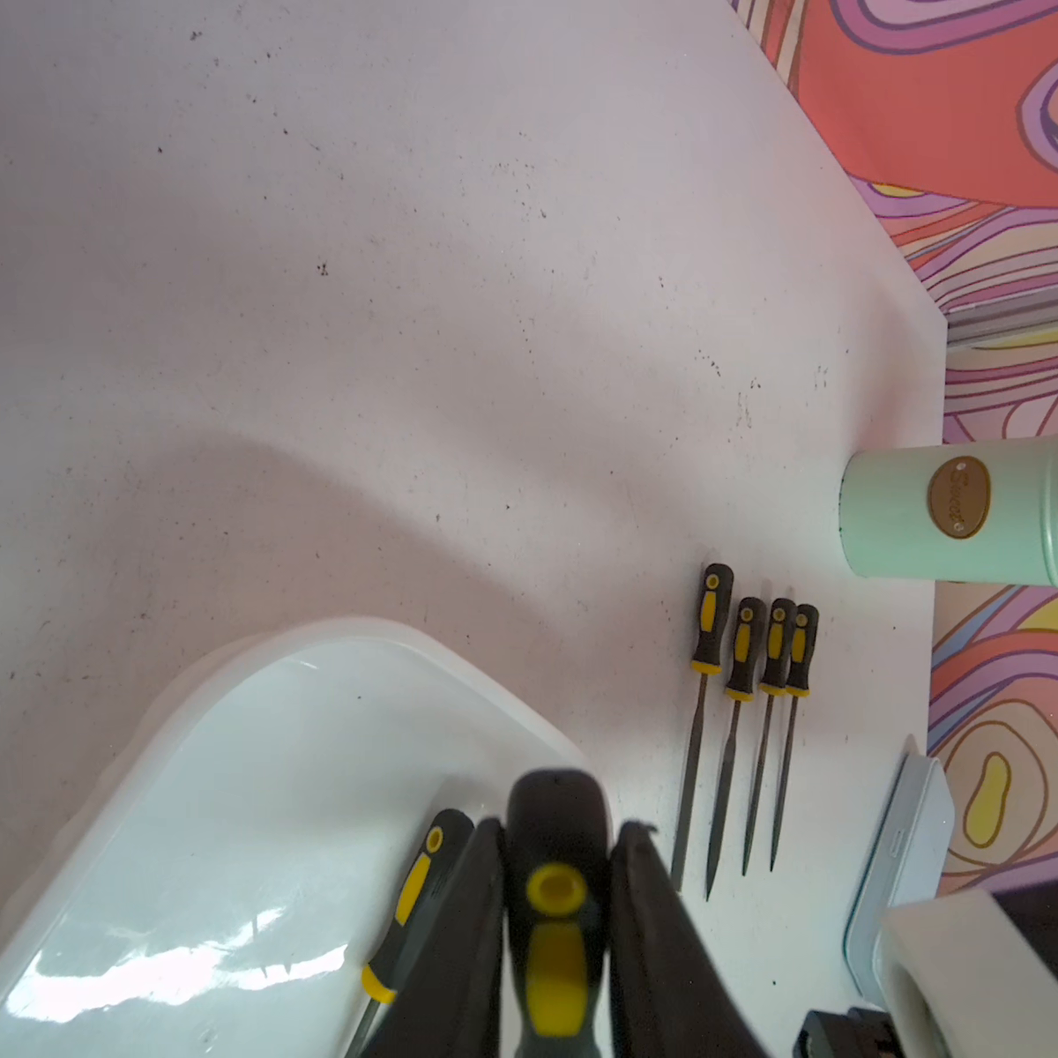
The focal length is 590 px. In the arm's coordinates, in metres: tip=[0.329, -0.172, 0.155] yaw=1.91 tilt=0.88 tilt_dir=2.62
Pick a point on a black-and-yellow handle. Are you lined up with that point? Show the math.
Black-and-yellow handle: at (720, 578)
Spot straight below the gripper: (274, 701)
Error right in the picture ≈ 0.247 m
Error up in the picture ≈ 0.033 m
Picture right, in the arm's axes = (cos(yaw), sin(yaw)) = (cos(1.91), sin(1.91)) = (-0.333, 0.943)
Picture up, in the arm's axes = (-sin(yaw), cos(yaw)) = (-0.943, -0.333)
Move = error right × picture right + error up × picture up = 0.247 × (-0.333, 0.943) + 0.033 × (-0.943, -0.333) = (-0.113, 0.222) m
Target = tip + move = (0.329, -0.172) + (-0.113, 0.222) = (0.216, 0.050) m
Length of the move = √((-0.113)² + 0.222²) = 0.249 m
Lined up (within 0.02 m)? 0.249 ≥ 0.02, so no
